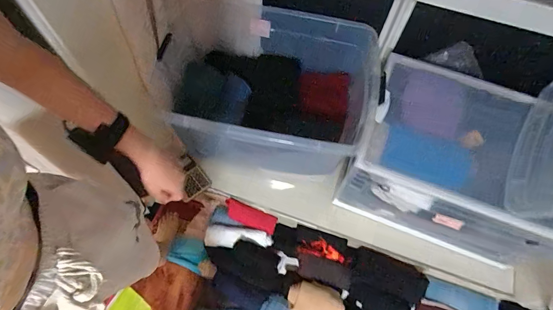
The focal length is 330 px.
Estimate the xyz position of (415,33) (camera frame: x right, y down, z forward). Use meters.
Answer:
(0.505, -0.445, 1.198)

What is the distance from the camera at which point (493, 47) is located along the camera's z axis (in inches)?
43.04

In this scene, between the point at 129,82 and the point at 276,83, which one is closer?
the point at 129,82

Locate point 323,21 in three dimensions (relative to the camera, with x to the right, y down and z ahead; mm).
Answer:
(167, -474, 1162)

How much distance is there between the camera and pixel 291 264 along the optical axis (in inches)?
48.83

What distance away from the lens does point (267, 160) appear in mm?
1227

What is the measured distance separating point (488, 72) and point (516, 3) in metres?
0.246

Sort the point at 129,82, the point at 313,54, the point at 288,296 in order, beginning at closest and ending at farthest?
the point at 129,82, the point at 288,296, the point at 313,54

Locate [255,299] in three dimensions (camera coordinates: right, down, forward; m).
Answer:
(-0.076, 0.524, 1.188)

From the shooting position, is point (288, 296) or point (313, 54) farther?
point (313, 54)

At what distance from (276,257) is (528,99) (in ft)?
3.305

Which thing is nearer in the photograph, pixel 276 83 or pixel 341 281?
pixel 341 281

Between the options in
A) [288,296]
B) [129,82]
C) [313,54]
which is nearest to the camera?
[129,82]

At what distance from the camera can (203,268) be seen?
4.165ft

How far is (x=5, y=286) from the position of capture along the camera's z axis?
13.47 inches

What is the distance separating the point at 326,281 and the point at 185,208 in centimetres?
67.2

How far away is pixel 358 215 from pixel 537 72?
30.08 inches

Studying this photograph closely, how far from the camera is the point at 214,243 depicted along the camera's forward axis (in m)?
1.258

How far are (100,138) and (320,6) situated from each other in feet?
3.416

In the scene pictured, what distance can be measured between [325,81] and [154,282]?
1065mm

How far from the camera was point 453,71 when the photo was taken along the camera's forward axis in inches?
44.24

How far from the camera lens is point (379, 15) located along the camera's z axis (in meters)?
1.196

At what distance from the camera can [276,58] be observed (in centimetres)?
134.9
